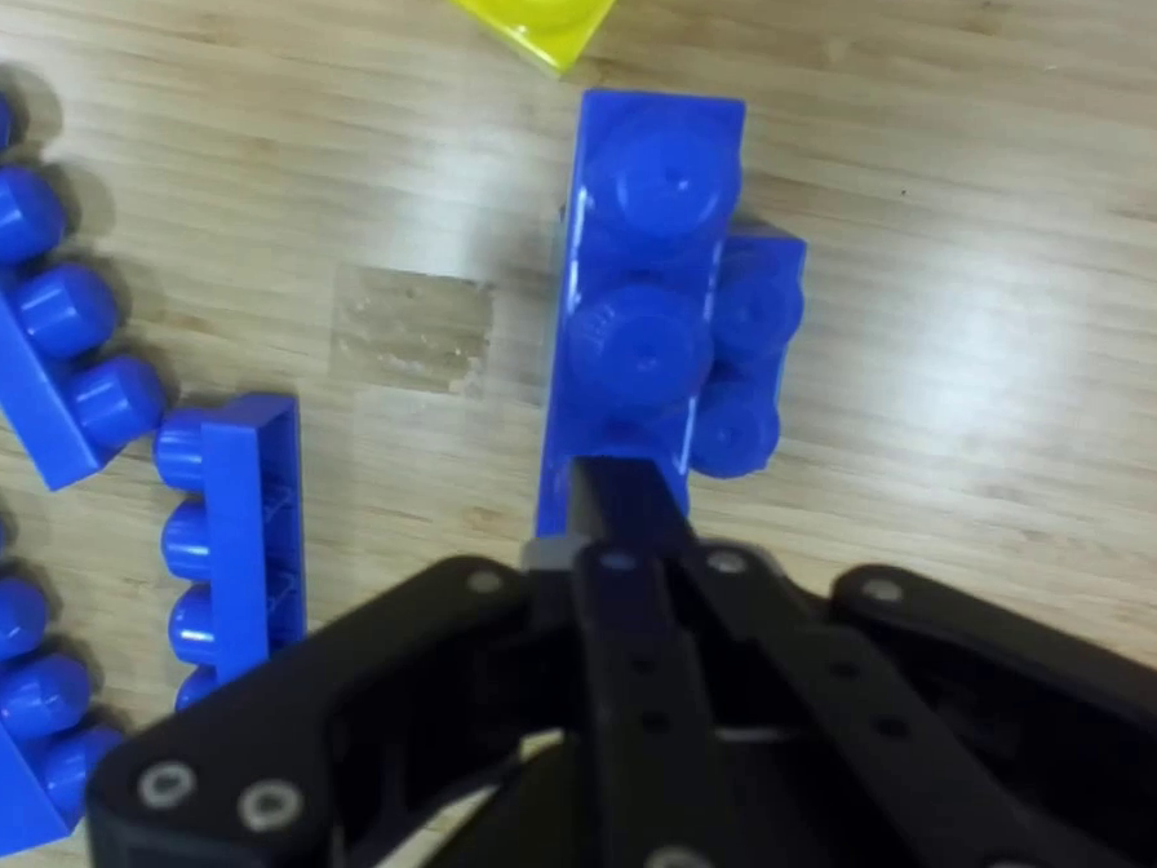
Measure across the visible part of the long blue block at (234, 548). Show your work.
Actual size ≈ 4.5 cm
Endpoints: (163, 555), (301, 543)
Apparent size = √((301 - 163)² + (555 - 543)²) = 139 px
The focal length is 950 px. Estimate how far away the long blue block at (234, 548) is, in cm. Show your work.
Distance = focal length × actual size / apparent size = 950 × 4.5 / 139 = 30.8 cm
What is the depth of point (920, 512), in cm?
30.2
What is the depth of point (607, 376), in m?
0.187
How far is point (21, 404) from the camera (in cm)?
28.6
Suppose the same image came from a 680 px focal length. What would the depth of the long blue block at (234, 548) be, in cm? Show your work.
Distance = focal length × actual size / apparent size = 680 × 4.5 / 139 = 22.0 cm
